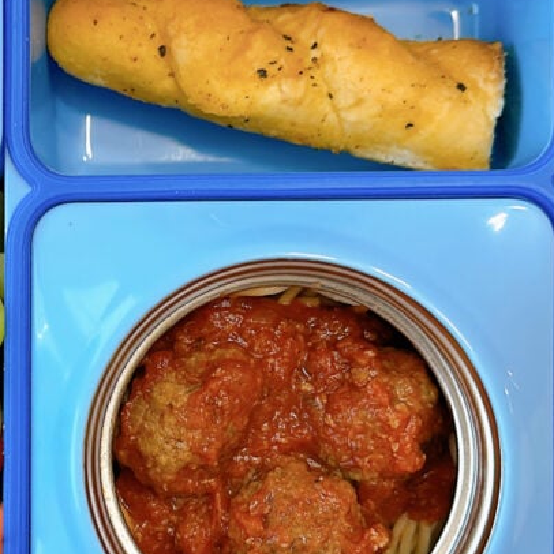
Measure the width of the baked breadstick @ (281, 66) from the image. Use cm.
3.3 centimeters.
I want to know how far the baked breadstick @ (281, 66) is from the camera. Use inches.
14.3 inches.
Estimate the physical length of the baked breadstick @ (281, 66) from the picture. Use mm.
117 millimeters.
